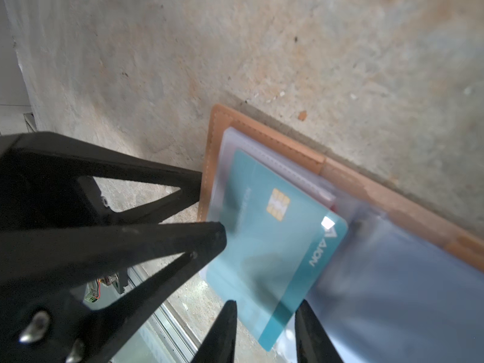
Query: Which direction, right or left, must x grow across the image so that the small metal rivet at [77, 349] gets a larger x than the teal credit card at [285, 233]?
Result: Left
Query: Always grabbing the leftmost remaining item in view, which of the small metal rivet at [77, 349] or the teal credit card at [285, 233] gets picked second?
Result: The teal credit card
